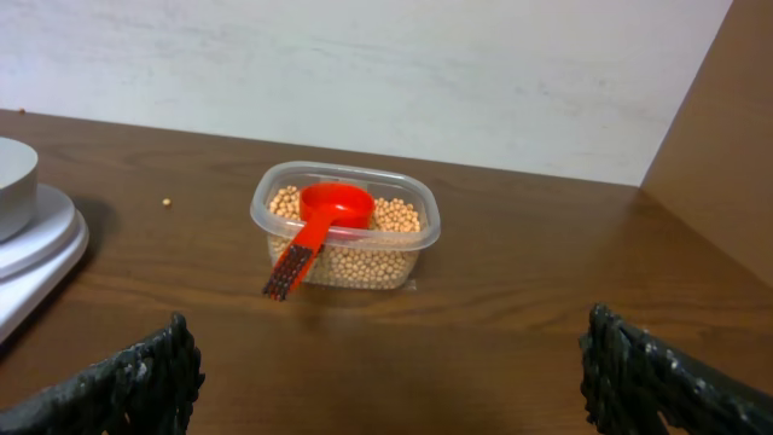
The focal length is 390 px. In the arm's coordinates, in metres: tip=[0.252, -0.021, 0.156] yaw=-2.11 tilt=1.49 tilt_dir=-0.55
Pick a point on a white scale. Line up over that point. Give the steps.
White scale: pixel (41, 253)
Going straight down, the gripper lands: below the picture
Error right in the picture ≈ -0.233 m
Error up in the picture ≈ 0.164 m
Picture right, in the arm's axes = (cos(yaw), sin(yaw)) = (cos(-2.11), sin(-2.11)) = (-0.513, -0.858)
Picture up, in the arm's axes = (-sin(yaw), cos(yaw)) = (0.858, -0.513)
Move = error right · picture right + error up · picture up = -0.233 · (-0.513, -0.858) + 0.164 · (0.858, -0.513) = (0.260, 0.116) m
New position = tip + move = (0.252, -0.021) + (0.260, 0.116) = (0.512, 0.095) m
Length of the move = √(0.260² + 0.116²) = 0.285 m
Lined up already (within 0.02 m)? 0.285 ≥ 0.02, so no
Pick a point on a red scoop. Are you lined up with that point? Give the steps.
Red scoop: pixel (331, 197)
Going straight down, the gripper lands: below the picture
Error right in the picture ≈ -0.036 m
Error up in the picture ≈ 0.247 m
Picture right, in the arm's axes = (cos(yaw), sin(yaw)) = (cos(-2.11), sin(-2.11)) = (-0.513, -0.858)
Picture up, in the arm's axes = (-sin(yaw), cos(yaw)) = (0.858, -0.513)
Move = error right · picture right + error up · picture up = -0.036 · (-0.513, -0.858) + 0.247 · (0.858, -0.513) = (0.230, -0.096) m
New position = tip + move = (0.252, -0.021) + (0.230, -0.096) = (0.482, -0.117) m
Length of the move = √(0.230² + (-0.096)²) = 0.249 m
Lined up (within 0.02 m)? 0.249 ≥ 0.02, so no
